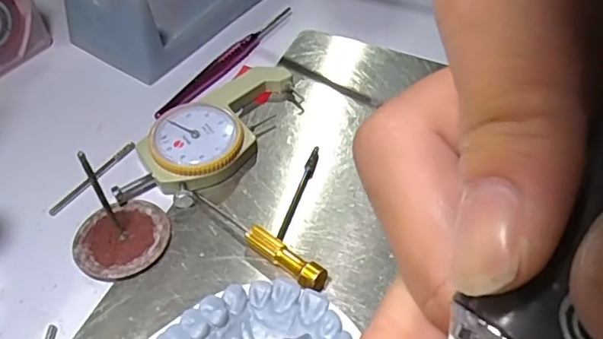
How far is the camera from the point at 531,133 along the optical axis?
73 mm

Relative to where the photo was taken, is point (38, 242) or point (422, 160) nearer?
point (422, 160)

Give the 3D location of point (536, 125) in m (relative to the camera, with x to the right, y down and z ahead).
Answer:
(0.031, -0.006, 0.073)

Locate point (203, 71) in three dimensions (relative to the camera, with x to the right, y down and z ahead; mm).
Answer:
(-46, -46, 258)

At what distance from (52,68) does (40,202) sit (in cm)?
8.6

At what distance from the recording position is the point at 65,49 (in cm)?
28.1

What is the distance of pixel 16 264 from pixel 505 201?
0.607 feet

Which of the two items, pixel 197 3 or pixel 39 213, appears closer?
pixel 39 213

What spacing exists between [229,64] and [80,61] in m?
0.078

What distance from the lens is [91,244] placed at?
202mm

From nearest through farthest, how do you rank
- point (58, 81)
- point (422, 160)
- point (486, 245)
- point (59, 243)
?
point (486, 245) → point (422, 160) → point (59, 243) → point (58, 81)

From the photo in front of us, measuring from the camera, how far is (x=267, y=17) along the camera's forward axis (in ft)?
0.970

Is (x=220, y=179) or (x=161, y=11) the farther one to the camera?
(x=161, y=11)

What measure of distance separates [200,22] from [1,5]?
0.091 metres

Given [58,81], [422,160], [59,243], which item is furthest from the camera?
[58,81]

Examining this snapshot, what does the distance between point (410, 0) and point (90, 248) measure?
213 millimetres

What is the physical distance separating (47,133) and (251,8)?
0.122 metres

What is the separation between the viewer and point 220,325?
15.4cm

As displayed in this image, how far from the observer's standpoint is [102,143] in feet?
0.781

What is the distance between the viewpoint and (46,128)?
0.245 metres

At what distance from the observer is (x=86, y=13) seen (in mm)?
262

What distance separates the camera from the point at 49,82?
10.46 inches

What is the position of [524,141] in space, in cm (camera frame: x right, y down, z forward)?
(3.0, -0.4, 7.3)
